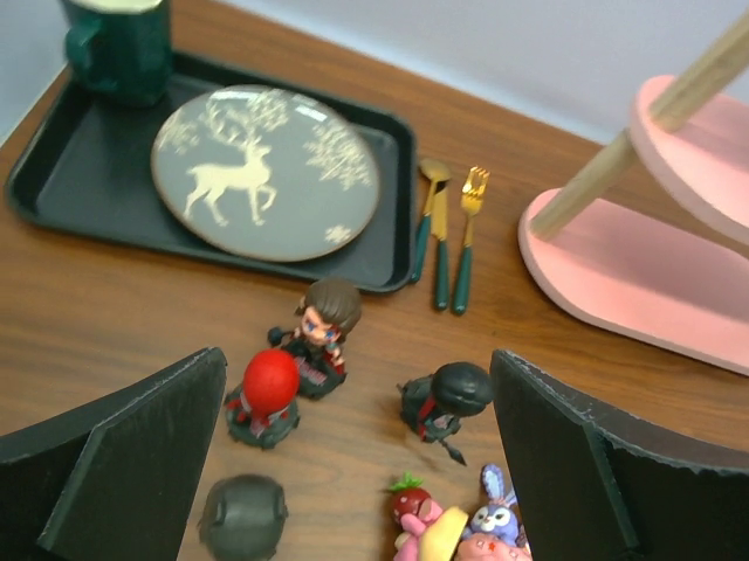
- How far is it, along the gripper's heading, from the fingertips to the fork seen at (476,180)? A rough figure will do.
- ~0.38 m
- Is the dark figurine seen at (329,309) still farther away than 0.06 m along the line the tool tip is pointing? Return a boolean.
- true
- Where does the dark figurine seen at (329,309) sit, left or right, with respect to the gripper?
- left
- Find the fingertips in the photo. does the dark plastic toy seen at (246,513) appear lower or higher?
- lower
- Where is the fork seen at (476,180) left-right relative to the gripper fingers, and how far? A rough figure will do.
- 0.13 m to the right
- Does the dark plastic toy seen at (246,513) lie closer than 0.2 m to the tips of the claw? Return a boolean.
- true
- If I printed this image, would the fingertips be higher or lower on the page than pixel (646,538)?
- higher
